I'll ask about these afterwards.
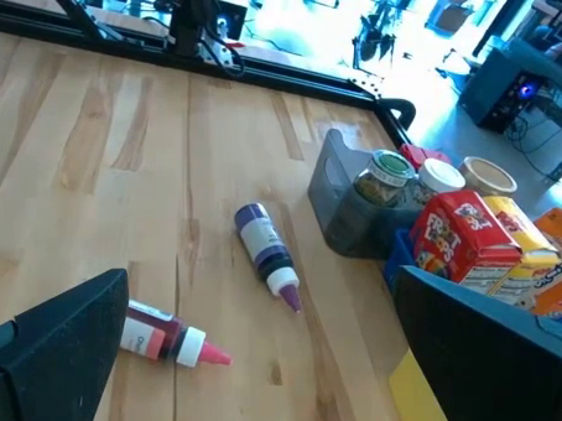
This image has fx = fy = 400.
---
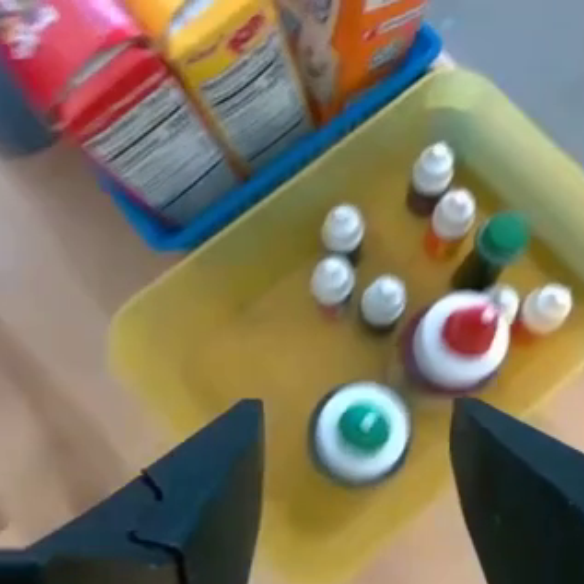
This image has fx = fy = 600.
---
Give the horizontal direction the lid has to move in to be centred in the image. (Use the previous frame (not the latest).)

Right.

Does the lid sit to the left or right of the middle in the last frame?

Right.

